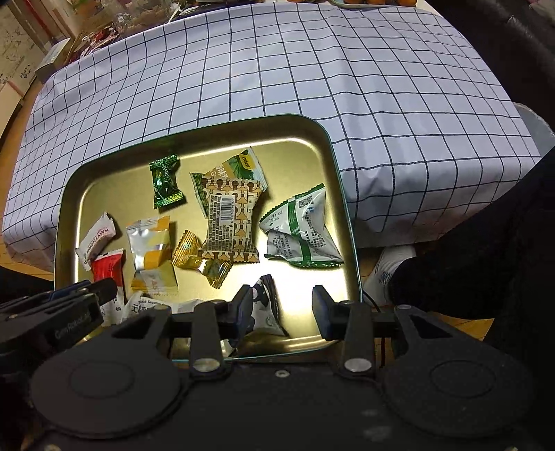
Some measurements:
what depth is point (x=426, y=100) at
I need it in inches. around 10.9in
Range to point (x=220, y=306)? I need it in inches. around 3.6in
What is the Euclidean distance between point (x=220, y=306) and point (x=426, y=100)? I need it in inches. around 13.6in
Estimate the extra distance from the camera to point (x=65, y=151) compared with point (x=390, y=184). I need it in inches. around 3.3in
Give the depth of point (x=470, y=83) relative to the camera. I need it in inches. around 11.0in
What's the distance to point (x=443, y=183) from the camera position? I need it in inches. around 10.0in
Where along the depth axis is point (x=63, y=279), counting from the camera? I need it in inches. around 9.1in
